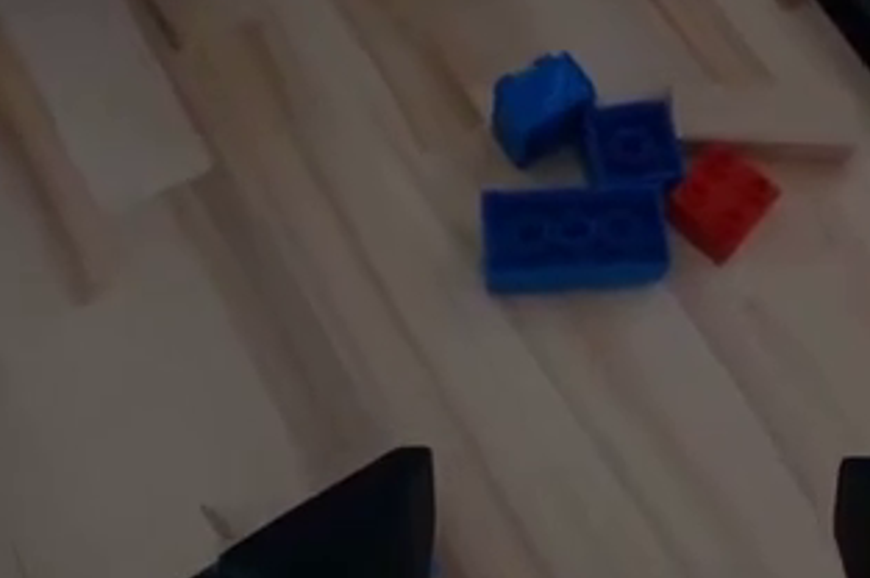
(1) To reach the small red brick near <724, 201>, which way would the small blue brick near <573, 240> need to slide across the image, right or left?
a) right b) left
Solution: a) right
(2) Looking at the gripper camera image, is the small blue brick near <573, 240> narrower than 2 centimetres?
a) Yes b) No
Solution: b) No
(3) So the gripper opens to 5.8 centimetres. Is the small red brick near <724, 201> too wide for it?
a) No b) Yes
Solution: a) No
